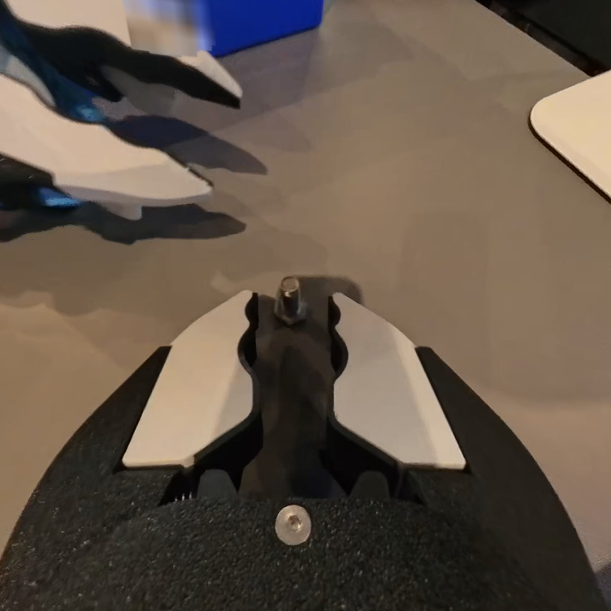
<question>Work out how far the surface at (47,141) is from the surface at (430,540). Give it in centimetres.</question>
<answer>16.0 centimetres.</answer>
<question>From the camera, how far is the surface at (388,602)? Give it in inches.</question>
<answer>1.5 inches.</answer>
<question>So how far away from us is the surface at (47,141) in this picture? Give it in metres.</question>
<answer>0.107 metres.</answer>
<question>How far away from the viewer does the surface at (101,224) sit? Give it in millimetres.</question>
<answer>199 millimetres.</answer>
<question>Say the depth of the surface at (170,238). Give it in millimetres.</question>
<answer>194 millimetres.</answer>
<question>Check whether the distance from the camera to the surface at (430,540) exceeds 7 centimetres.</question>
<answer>No.</answer>
